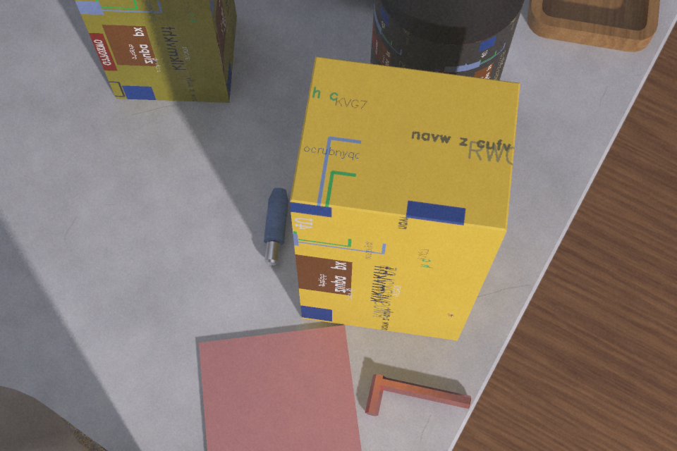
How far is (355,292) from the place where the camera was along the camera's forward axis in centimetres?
53.8

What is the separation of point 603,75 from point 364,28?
15.9cm

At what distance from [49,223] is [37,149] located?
52 millimetres

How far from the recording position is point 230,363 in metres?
0.590

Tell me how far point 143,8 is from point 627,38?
310mm

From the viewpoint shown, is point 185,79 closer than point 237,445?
No

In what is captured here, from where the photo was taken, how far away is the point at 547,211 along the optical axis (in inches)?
24.72

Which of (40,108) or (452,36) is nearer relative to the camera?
(452,36)

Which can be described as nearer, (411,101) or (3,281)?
(411,101)

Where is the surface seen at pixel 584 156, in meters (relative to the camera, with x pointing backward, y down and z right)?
(-0.641, -0.044, 0.156)

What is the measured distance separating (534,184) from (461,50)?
6.21 inches

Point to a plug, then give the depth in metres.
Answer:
[276, 225], 0.610 metres

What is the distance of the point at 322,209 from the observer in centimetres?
43.5

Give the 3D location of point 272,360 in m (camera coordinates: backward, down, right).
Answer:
(-0.590, 0.079, -0.038)

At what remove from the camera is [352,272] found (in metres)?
0.508

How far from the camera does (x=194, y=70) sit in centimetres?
61.5

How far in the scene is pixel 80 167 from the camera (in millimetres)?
637

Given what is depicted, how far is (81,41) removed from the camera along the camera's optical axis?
67.0 centimetres
